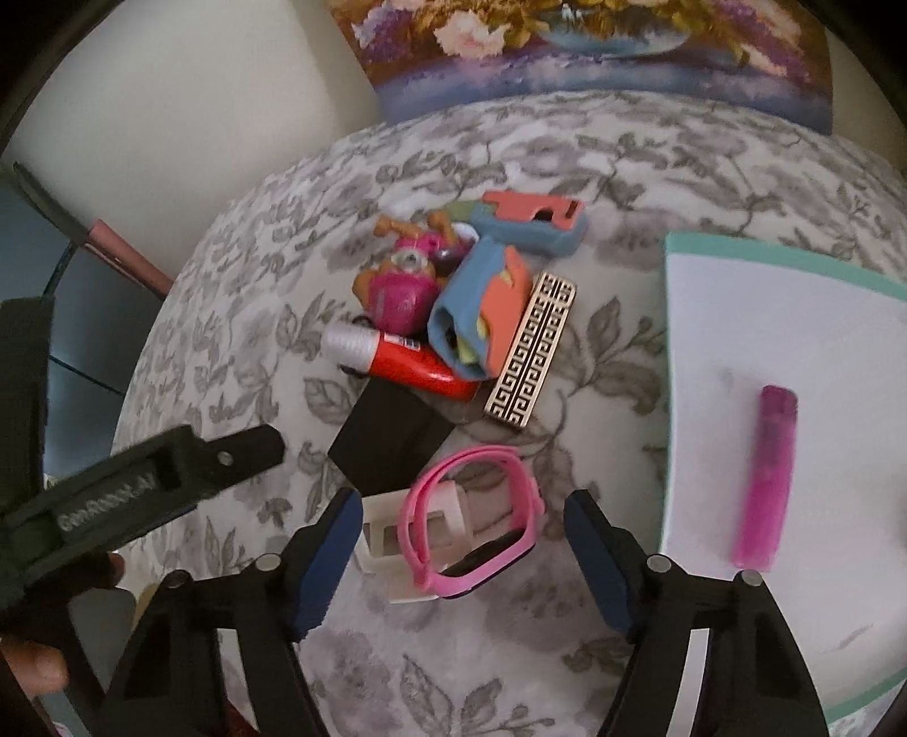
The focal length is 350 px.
Length of the straight line joining the white cap located at (351, 346) and the floral bedspread located at (521, 656)? Reply in plain English.
Answer:
Approximately 15.6 cm.
I'm about to grab the white cap located at (351, 346). How wide is it? Reply in plain English.
Answer:
It's about 1.9 cm across.
How wide is the gold patterned bar where the fingers would close on it? Reply in plain English.
Answer:
I'd put it at 1.9 cm.
The pink watch — depth? Reply in plain English.
Answer:
Its depth is about 11.8 cm.
I'd like the distance from the camera to the floral bedspread. Reply in plain English.
Answer:
The floral bedspread sits about 12.1 cm away.
